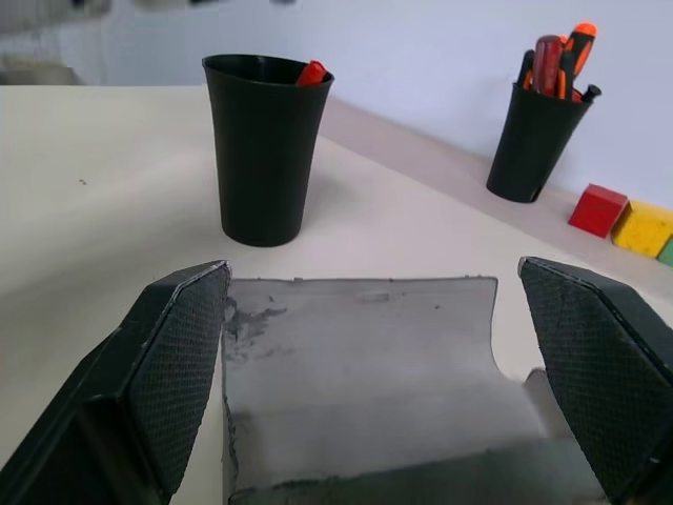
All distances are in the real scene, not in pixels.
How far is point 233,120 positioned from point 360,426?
18.3 centimetres

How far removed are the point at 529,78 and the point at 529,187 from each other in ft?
0.381

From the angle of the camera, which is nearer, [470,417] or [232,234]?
[470,417]

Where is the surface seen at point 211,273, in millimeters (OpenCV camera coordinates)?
(-26, 5, 90)

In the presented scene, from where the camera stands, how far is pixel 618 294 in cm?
7.1

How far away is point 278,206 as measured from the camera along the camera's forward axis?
0.965 ft

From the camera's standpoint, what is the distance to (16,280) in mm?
233

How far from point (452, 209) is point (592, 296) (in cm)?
35.9

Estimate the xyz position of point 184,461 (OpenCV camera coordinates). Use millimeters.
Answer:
(-26, 37, 73)

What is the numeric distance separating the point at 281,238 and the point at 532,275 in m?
0.232

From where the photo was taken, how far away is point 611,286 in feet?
0.239

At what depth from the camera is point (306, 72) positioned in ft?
0.860

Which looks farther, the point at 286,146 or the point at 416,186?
the point at 416,186

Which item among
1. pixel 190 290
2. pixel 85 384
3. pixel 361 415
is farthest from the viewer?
pixel 361 415

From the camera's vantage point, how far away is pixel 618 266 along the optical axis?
14.58 inches

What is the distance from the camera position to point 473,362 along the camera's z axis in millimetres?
227

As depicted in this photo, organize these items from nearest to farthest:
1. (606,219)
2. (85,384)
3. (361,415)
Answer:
(85,384) → (361,415) → (606,219)

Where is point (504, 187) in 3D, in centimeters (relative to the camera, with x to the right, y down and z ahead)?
(19.7, -7.3, 47.2)

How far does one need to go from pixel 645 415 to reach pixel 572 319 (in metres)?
0.022

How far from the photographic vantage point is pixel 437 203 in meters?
0.428

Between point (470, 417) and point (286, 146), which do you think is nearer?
point (470, 417)

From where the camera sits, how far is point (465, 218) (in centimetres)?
40.7

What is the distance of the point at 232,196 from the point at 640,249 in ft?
1.303
